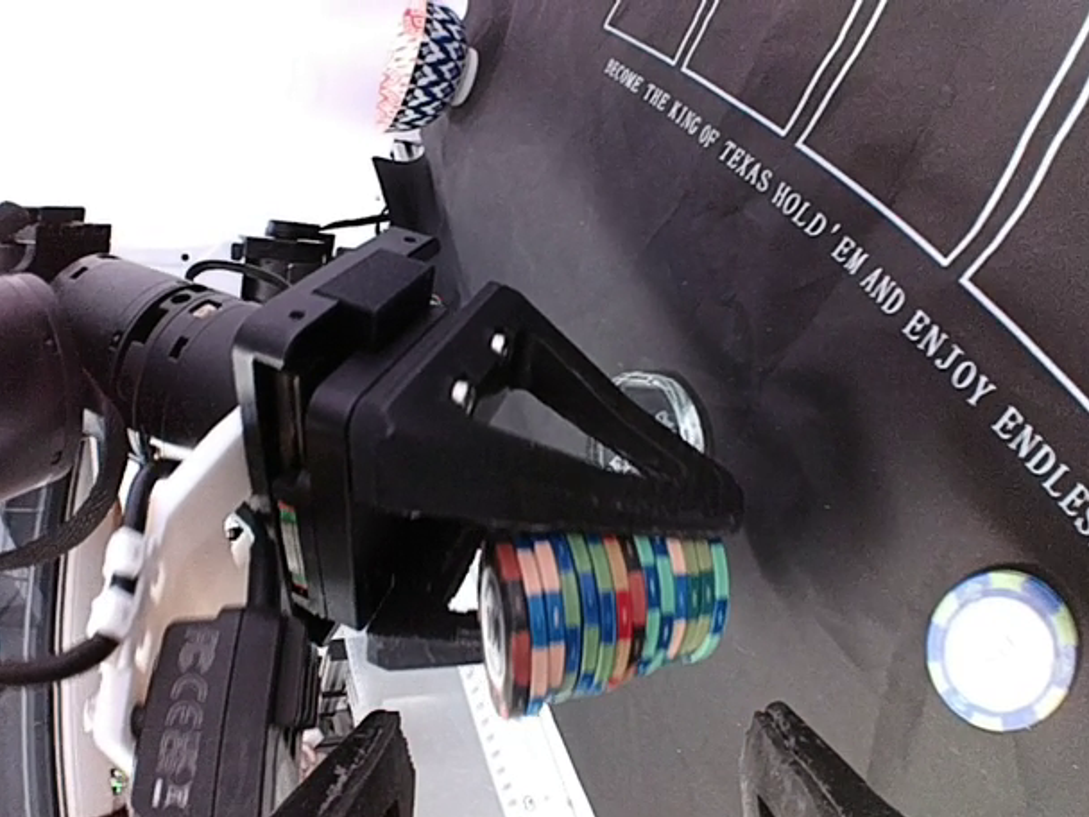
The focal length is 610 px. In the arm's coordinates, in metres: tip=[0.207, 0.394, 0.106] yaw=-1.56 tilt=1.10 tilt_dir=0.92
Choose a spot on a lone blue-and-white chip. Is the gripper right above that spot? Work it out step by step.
Lone blue-and-white chip: at (1002, 649)
Where the gripper would land: (577, 739)
Offset right in the picture ≈ 0.038 m
Offset up in the picture ≈ 0.001 m
Picture right, in the arm's axes = (cos(yaw), sin(yaw)) = (cos(-1.56), sin(-1.56)) = (0.011, -1.000)
Picture up, in the arm's axes = (-sin(yaw), cos(yaw)) = (1.000, 0.011)
Move = offset right × picture right + offset up × picture up = 0.038 × (0.011, -1.000) + 0.001 × (1.000, 0.011) = (0.001, -0.038) m
New position = tip + move = (0.207, 0.394) + (0.001, -0.038) = (0.208, 0.356) m
Length of the move = √(0.001² + (-0.038)²) = 0.038 m
Lined up (within 0.02 m)? 0.038 ≥ 0.02, so no
